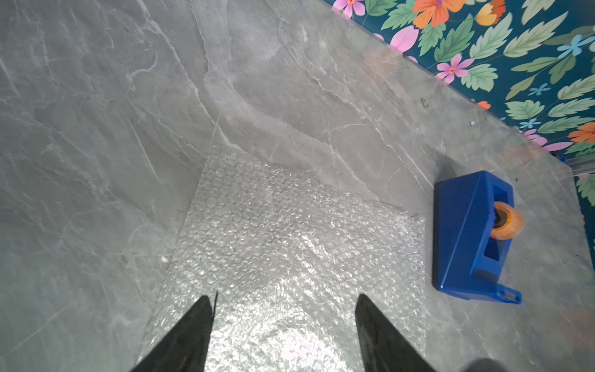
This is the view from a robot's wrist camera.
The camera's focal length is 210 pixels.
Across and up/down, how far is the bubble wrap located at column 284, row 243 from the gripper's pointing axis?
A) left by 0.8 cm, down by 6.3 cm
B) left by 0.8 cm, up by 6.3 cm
A) left by 0.8 cm, down by 6.3 cm
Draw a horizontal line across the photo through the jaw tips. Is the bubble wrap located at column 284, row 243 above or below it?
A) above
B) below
A) above
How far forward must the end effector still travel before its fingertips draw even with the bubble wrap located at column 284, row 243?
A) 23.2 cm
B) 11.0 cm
B) 11.0 cm
